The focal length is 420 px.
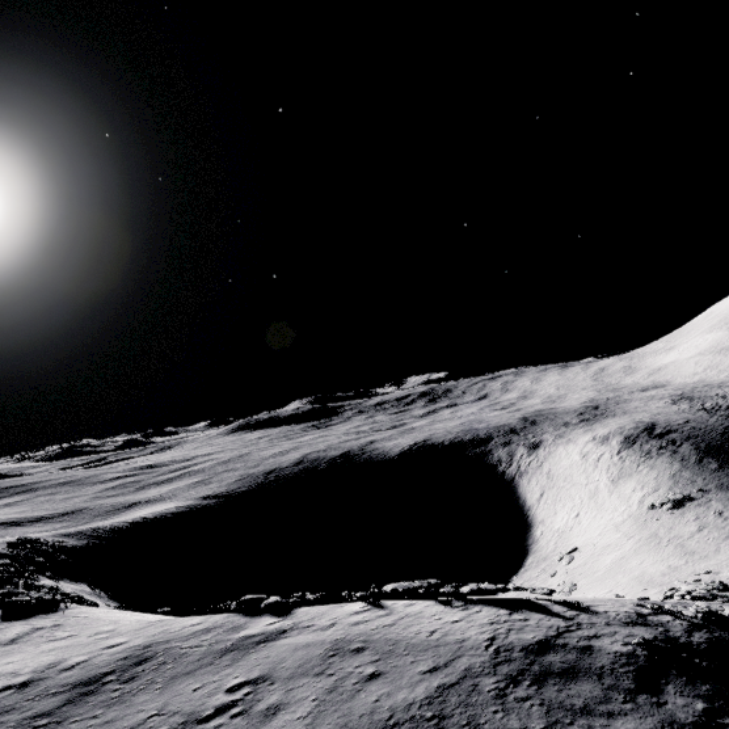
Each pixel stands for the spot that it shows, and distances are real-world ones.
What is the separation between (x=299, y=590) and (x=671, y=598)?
54.7 metres

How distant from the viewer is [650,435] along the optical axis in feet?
224

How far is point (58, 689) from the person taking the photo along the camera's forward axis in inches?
578

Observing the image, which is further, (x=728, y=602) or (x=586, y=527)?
(x=586, y=527)

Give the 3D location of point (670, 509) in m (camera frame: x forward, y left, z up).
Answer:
(51.93, -38.10, -18.21)

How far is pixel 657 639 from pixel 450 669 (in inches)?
309

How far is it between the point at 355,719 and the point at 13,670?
1499 centimetres

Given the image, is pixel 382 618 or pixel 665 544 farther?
pixel 665 544

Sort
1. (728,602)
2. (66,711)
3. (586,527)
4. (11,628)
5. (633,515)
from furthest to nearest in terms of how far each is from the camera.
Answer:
(586,527) → (633,515) → (728,602) → (11,628) → (66,711)

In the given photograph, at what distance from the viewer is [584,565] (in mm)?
51790

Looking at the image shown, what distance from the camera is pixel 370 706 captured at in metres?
11.5

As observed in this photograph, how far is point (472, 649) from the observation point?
13547mm

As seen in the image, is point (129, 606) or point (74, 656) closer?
point (74, 656)

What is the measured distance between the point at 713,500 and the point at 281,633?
56.8 meters

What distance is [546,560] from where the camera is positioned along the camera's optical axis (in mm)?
59152

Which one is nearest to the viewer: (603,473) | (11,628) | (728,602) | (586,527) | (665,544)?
(11,628)

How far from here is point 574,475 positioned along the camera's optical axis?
7095 centimetres

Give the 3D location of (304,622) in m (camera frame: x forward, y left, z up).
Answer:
(17.17, 2.47, -10.71)

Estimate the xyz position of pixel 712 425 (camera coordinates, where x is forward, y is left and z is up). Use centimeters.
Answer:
(6691, -5564, -998)

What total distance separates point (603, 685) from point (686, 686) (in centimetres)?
235

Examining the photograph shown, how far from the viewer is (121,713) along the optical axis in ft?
41.8

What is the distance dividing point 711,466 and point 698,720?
60.0 metres

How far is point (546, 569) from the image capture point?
56465 millimetres
